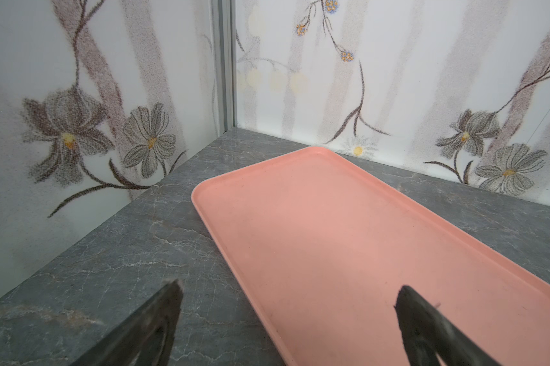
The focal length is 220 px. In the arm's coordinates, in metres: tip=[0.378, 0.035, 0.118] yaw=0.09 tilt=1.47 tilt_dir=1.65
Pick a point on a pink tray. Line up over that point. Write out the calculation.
Pink tray: at (323, 230)
Spot straight below the gripper: below the picture
Error right in the picture ≈ 0.061 m
Error up in the picture ≈ 0.143 m
Picture right, in the arm's axes = (cos(yaw), sin(yaw)) = (cos(0.09), sin(0.09)) = (0.996, 0.090)
Picture up, in the arm's axes = (-sin(yaw), cos(yaw)) = (-0.090, 0.996)
Move = error right × picture right + error up × picture up = 0.061 × (0.996, 0.090) + 0.143 × (-0.090, 0.996) = (0.048, 0.148) m
Target = tip + move = (0.378, 0.035) + (0.048, 0.148) = (0.426, 0.183) m
Length of the move = √(0.048² + 0.148²) = 0.156 m
Lined up before the move (within 0.02 m)? 0.156 ≥ 0.02, so no
